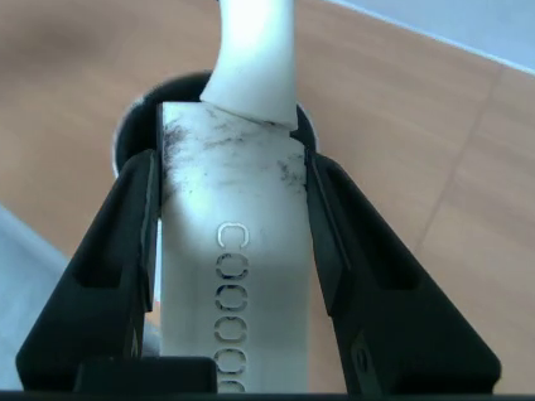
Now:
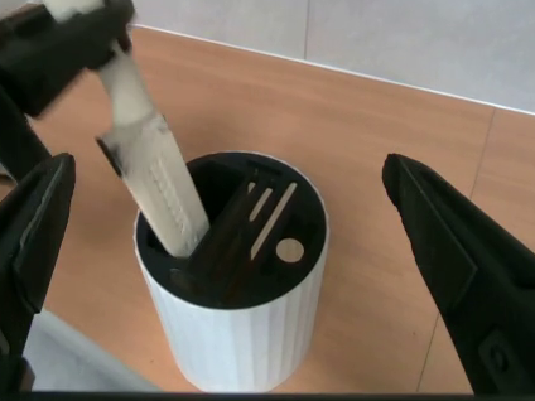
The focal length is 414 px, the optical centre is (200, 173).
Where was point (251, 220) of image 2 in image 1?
hidden
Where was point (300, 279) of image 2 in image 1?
hidden
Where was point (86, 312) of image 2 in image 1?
[59, 226]
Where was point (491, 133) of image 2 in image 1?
[494, 90]
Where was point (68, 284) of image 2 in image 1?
[43, 197]
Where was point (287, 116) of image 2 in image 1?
hidden
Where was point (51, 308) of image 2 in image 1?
[23, 218]
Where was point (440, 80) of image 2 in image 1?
[453, 28]
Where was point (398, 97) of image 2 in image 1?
[405, 42]
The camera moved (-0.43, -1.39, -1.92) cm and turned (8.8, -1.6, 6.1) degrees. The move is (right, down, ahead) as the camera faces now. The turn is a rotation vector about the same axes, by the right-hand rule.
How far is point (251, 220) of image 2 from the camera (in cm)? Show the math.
In image 1: hidden, so can't triangulate
Depth ≈ 31.1 cm
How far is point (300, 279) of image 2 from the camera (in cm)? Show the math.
In image 1: hidden, so can't triangulate
Depth ≈ 27.4 cm
